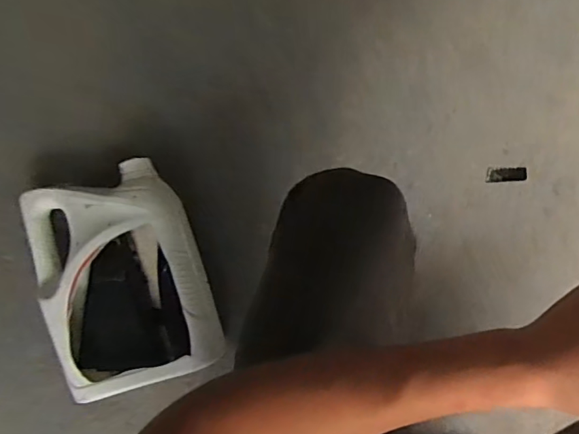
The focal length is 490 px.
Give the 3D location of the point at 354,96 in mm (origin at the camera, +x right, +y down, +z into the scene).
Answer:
(101, -177, 740)

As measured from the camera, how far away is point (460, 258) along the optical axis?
0.733 metres

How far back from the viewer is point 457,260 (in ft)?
2.407

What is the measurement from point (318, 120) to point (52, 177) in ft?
1.382

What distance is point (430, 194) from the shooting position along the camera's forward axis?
734mm

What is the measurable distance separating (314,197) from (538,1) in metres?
0.506

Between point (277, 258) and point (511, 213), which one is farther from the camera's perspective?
point (511, 213)

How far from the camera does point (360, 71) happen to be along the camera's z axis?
0.740m

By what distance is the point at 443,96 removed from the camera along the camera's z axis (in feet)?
2.395

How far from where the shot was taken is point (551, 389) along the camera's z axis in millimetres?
255

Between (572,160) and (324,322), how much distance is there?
0.505m

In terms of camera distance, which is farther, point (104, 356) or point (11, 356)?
point (11, 356)

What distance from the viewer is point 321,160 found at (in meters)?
0.737

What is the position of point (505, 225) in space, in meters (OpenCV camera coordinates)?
(0.334, 0.013, 0.722)

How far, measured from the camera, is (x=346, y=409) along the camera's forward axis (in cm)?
33.7

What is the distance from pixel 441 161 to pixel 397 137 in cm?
7.6

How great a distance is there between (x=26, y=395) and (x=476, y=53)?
36.41 inches

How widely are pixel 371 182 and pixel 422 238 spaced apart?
0.282m

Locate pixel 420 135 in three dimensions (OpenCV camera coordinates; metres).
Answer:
(0.201, -0.122, 0.736)

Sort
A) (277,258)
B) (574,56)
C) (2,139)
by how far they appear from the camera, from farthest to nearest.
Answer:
1. (2,139)
2. (574,56)
3. (277,258)

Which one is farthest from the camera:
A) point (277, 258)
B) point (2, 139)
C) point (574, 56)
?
point (2, 139)

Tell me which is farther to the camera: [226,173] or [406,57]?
[226,173]

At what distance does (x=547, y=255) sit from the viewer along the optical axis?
721 millimetres
